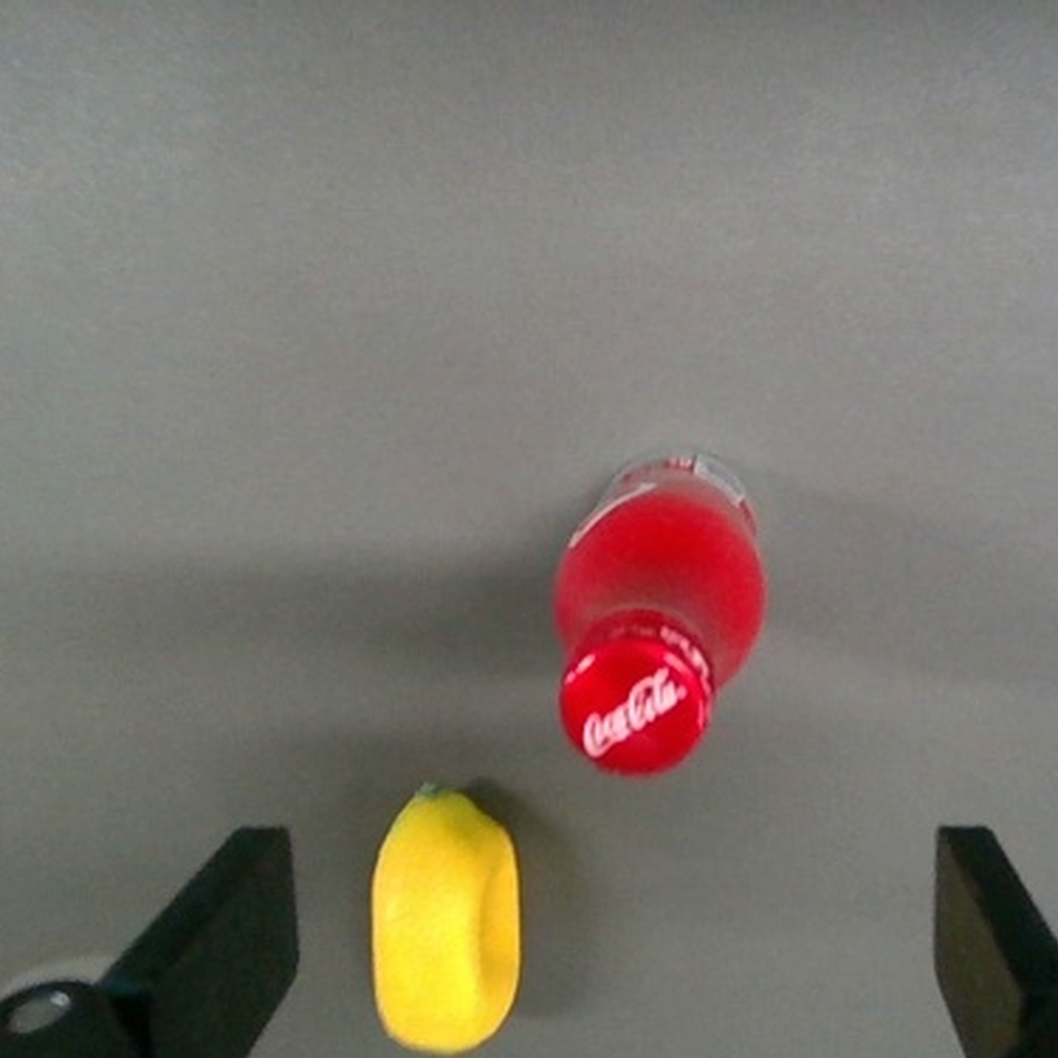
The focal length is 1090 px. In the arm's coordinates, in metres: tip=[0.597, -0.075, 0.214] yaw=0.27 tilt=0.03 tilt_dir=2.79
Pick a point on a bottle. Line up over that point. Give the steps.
Bottle: pixel (661, 574)
Spot straight below the gripper: (621, 754)
Error right in the image ≈ 0.007 m
Error up in the image ≈ 0.024 m
Image right, in the arm's axes = (cos(yaw), sin(yaw)) = (cos(0.27), sin(0.27)) = (0.964, 0.267)
Image up, in the arm's axes = (-sin(yaw), cos(yaw)) = (-0.267, 0.964)
Move = error right × image right + error up × image up = 0.007 × (0.964, 0.267) + 0.024 × (-0.267, 0.964) = (0.000, 0.025) m
Target = tip + move = (0.597, -0.075) + (0.000, 0.025) = (0.597, -0.050) m
Length of the move = √(0.000² + 0.025²) = 0.025 m
Lined up to begin with (within 0.02 m)? 0.025 ≥ 0.02, so no
